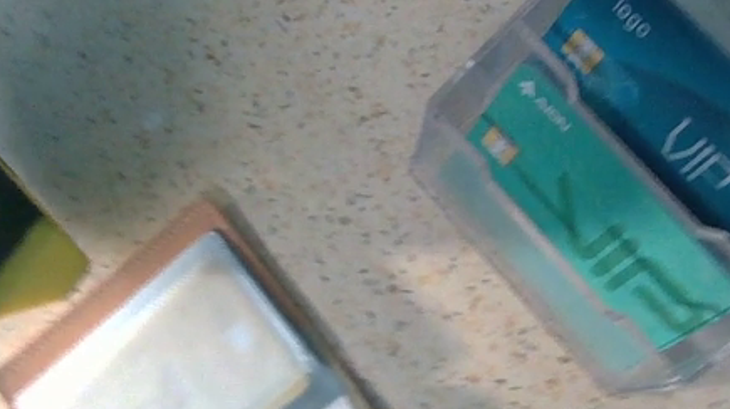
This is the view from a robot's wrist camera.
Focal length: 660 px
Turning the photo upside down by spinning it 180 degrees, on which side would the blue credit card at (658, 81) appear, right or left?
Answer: Left.
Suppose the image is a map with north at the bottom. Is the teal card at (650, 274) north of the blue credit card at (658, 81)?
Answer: Yes.
